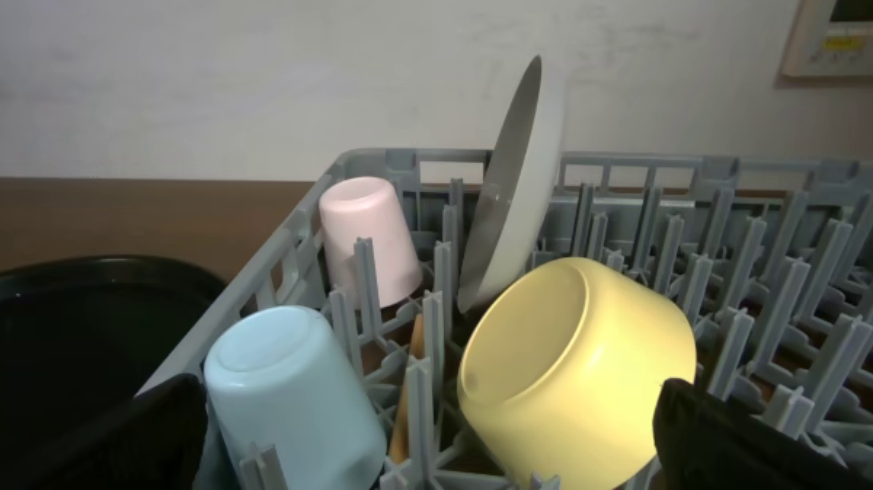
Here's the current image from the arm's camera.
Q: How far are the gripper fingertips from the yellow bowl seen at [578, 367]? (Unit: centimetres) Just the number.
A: 10.7
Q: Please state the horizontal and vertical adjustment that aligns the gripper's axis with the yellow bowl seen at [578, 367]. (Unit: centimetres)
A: 5.8 right, 5.4 down
